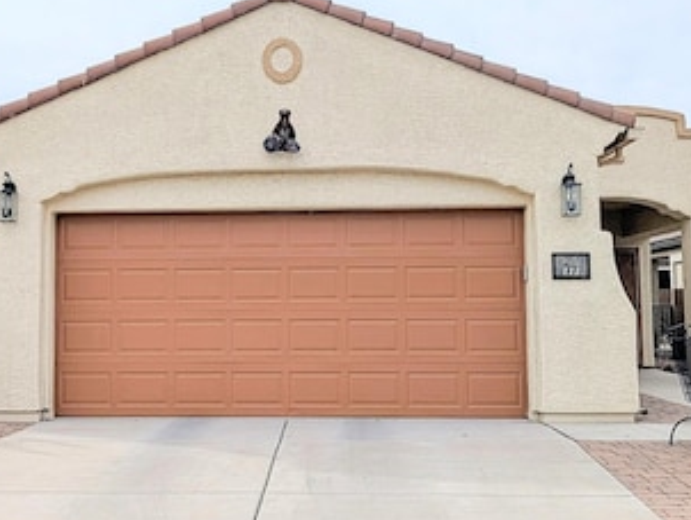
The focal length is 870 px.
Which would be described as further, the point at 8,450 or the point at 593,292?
the point at 593,292

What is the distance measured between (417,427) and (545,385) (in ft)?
5.13

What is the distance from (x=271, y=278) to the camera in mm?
10337

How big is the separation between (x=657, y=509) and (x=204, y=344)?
542 centimetres

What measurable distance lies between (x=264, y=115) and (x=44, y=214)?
9.40ft

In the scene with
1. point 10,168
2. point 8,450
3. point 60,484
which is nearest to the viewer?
point 60,484

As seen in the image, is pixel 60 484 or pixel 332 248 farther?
pixel 332 248

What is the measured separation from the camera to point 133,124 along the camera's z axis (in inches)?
399

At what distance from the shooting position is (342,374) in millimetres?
10262

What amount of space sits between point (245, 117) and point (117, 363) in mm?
3293

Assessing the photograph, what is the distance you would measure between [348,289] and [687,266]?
7521 mm

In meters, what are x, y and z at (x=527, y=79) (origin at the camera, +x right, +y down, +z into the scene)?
(2.06, -2.07, 10.22)

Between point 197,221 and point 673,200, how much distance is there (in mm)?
8591

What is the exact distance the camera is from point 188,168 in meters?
10.1

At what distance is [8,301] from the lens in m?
9.97

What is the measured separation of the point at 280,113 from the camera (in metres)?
10.1

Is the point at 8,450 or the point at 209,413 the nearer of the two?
the point at 8,450

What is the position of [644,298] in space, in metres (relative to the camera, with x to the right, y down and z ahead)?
(6.39, 0.84, 19.56)

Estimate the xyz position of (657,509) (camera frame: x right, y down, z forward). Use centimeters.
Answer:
(227, 182, 664)

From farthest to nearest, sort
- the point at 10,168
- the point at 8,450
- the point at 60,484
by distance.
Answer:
the point at 10,168, the point at 8,450, the point at 60,484

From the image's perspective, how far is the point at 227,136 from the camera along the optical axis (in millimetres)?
10146

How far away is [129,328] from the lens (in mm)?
10284

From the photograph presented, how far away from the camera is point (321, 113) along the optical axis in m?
10.2
